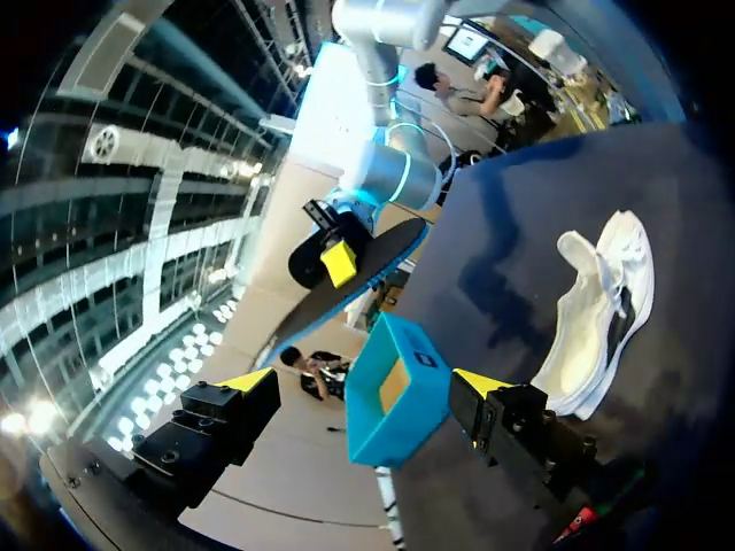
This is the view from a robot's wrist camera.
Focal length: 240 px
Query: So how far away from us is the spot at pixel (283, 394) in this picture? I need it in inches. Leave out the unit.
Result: 80.2
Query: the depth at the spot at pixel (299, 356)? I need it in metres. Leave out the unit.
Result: 2.147
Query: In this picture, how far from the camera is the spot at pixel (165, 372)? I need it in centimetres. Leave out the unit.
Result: 384.2
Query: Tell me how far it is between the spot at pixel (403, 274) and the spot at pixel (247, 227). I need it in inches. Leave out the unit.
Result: 215.4
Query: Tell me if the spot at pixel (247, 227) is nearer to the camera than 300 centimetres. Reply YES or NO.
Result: NO
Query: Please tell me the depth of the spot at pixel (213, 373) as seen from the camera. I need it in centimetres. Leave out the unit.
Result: 179.2
